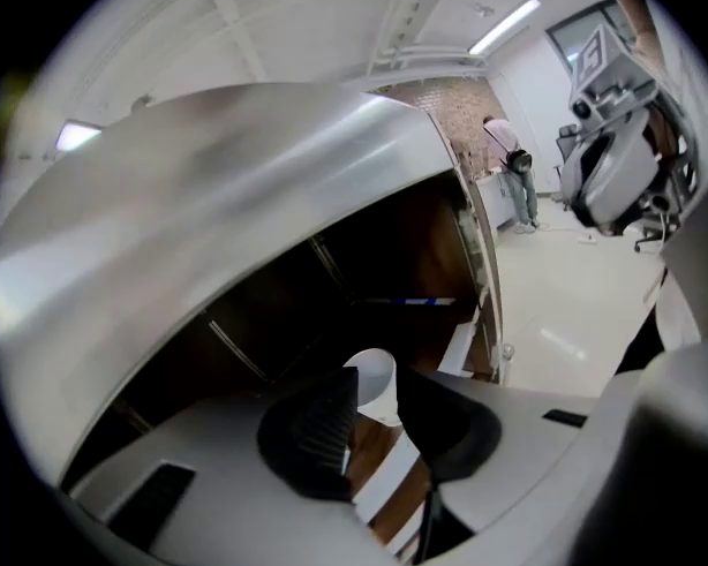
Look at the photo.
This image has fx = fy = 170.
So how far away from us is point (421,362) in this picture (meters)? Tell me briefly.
In camera coordinates, point (421,362) has a depth of 0.247 meters.
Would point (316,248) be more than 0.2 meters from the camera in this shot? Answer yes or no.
yes
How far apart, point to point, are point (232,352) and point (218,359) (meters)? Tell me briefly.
Point (232,352) and point (218,359) are 0.037 meters apart.
